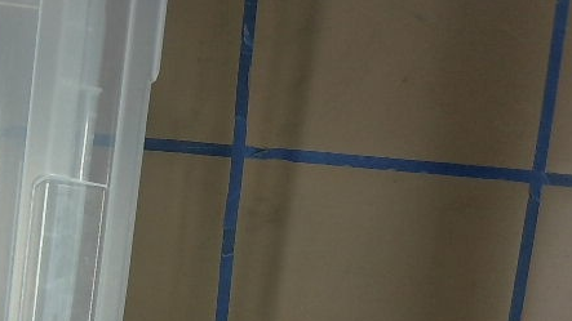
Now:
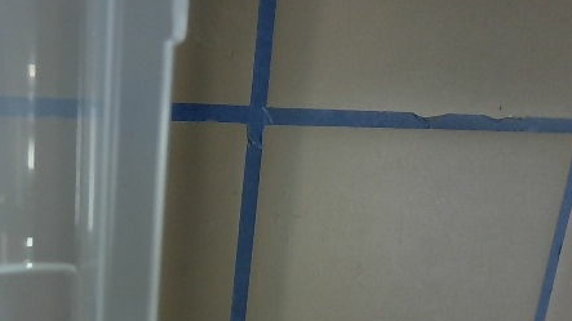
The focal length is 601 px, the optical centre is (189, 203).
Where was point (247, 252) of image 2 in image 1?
[523, 279]
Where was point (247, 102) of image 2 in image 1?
[530, 168]
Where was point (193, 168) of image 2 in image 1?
[486, 212]
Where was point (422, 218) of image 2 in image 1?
out of view
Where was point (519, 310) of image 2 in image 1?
out of view
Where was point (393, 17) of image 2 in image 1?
out of view
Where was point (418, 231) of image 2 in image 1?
out of view
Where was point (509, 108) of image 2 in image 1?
out of view
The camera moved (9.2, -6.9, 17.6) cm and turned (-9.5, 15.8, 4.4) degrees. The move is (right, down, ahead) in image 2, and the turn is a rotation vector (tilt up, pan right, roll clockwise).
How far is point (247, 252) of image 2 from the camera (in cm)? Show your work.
Same point in image 1: (523, 279)
Lens distortion: small
Corrected for the turn = (523, 279) rotated by (9.5, -15.8, -4.4) degrees = (330, 159)
Disparity in y = 159 - 252 = -93 px
Pixels from centre = 159 - 203 = -44 px
Depth = (focal length * move down - pixels from centre * move ahead) / disparity = (601 * (-6.9) - (-44) * 17.6) / (-93) = (-4146.9 - (-774.4)) / (-93) = -3372.5 / (-93) = 36.3 cm
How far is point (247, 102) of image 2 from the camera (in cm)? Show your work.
Same point in image 1: (530, 168)
Lens distortion: small
Corrected for the turn = (530, 168) rotated by (9.5, -15.8, -4.4) degrees = (335, 57)
Disparity in x = 335 - 247 = 88 px
Pixels from centre = 335 - 189 = 146 px
Depth = (focal length * move right - pixels from centre * move ahead) / disparity = (601 * 9.2 - 146 * 17.6) / 88 = (5529.2 - 2569.6) / 88 = 2959.6 / 88 = 33.6 cm
